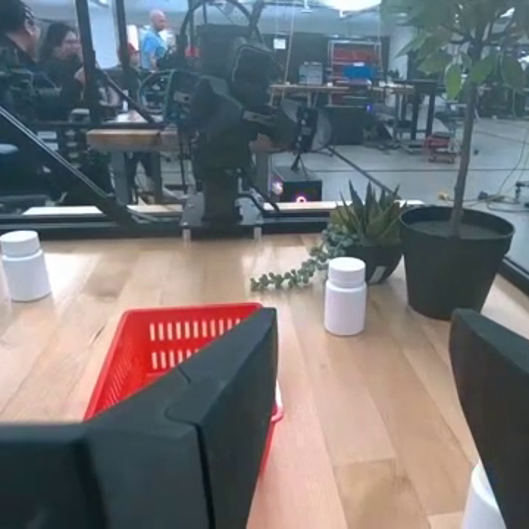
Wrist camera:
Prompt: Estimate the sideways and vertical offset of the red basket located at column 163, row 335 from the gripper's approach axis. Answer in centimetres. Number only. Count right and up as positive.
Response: (-13.6, -13.3)

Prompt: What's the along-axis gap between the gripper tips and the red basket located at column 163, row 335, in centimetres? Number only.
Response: 24.4

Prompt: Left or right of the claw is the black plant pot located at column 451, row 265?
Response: right

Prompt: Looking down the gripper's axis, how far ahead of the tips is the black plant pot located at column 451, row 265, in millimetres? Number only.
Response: 357

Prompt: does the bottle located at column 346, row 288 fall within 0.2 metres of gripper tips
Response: nope

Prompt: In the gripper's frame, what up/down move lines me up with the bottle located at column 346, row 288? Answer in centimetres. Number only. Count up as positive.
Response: -12.7

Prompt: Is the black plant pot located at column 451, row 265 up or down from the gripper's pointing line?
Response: down

